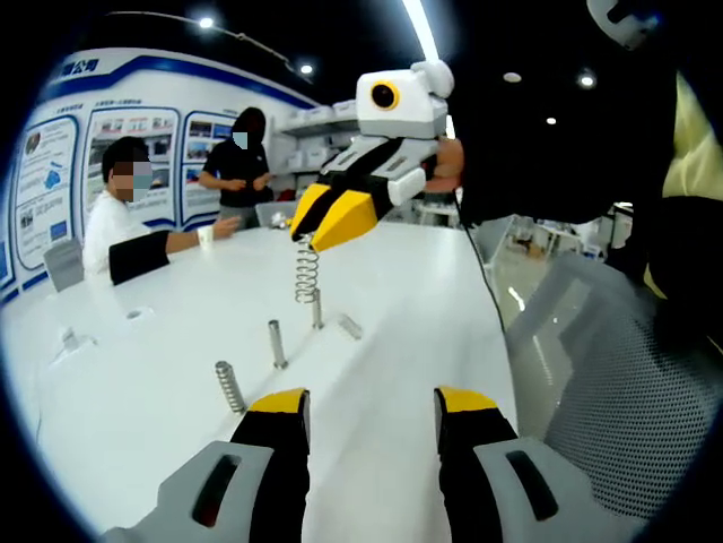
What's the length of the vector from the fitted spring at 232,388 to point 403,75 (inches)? 11.5
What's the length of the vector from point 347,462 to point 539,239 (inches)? 239.7
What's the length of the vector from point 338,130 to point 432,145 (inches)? 117.7
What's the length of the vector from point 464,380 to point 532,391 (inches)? 3.5
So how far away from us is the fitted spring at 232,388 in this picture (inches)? 6.5
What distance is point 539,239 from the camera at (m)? 4.553
